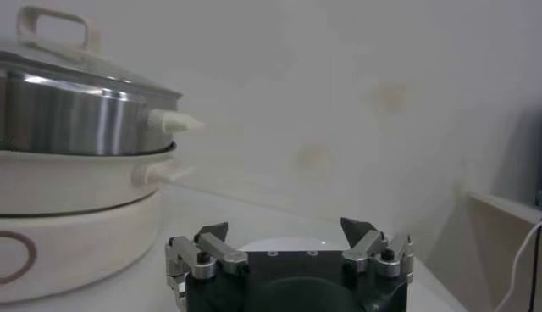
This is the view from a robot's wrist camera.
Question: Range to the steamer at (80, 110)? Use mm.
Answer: 241 mm.

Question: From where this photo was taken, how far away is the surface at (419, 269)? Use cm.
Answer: 51 cm.

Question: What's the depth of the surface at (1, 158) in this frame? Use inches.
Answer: 8 in.

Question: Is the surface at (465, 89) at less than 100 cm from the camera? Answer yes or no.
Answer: Yes.

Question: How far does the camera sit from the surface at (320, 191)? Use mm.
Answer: 656 mm.

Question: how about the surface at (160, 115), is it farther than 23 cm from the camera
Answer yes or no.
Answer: Yes.

